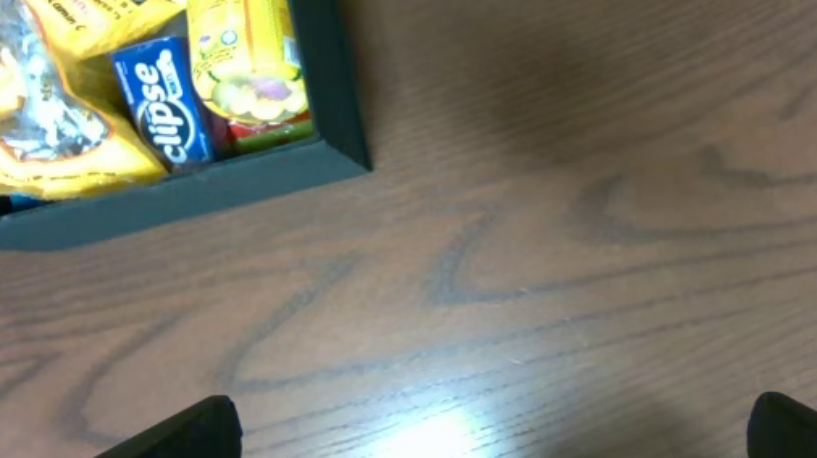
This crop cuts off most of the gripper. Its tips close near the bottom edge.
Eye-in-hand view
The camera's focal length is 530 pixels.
**How much does the wrist need to advance for the fingertips to be even with the blue snack bar seen at 175,123? I need it in centimeters.**
19.2 centimeters

**What left/right and up/down correction puts the blue snack bar seen at 175,123 dead ahead of the jaws? I need it in centimeters.**
left 16.0 centimeters / up 1.7 centimeters

